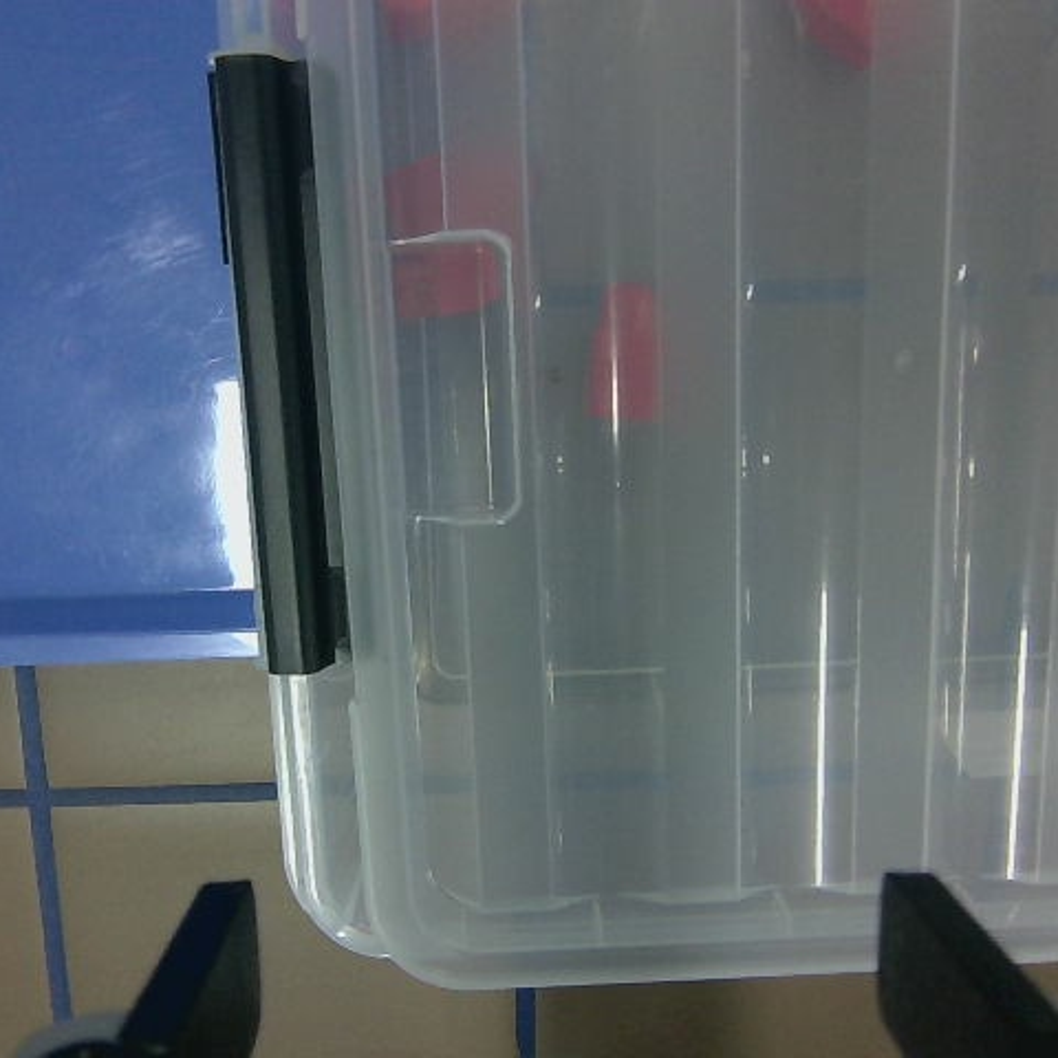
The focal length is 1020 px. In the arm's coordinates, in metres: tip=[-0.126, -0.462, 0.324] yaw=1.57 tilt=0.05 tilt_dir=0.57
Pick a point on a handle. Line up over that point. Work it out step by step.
Handle: pixel (258, 89)
Spot straight below the gripper: (492, 545)
Gap right in the picture ~ -0.067 m
Gap up in the picture ~ 0.158 m
Picture right, in the arm's axes = (cos(yaw), sin(yaw)) = (cos(1.57), sin(1.57)) = (0.001, 1.000)
Picture up, in the arm's axes = (-sin(yaw), cos(yaw)) = (-1.000, 0.001)
Move = gap right * picture right + gap up * picture up = -0.067 * (0.001, 1.000) + 0.158 * (-1.000, 0.001) = (-0.158, -0.067) m
Goal = tip + move = (-0.126, -0.462) + (-0.158, -0.067) = (-0.284, -0.529) m
Length of the move = sqrt((-0.158)**2 + (-0.067)**2) = 0.172 m
Lined up before moving (within 0.02 m)? 0.172 >= 0.02, so no
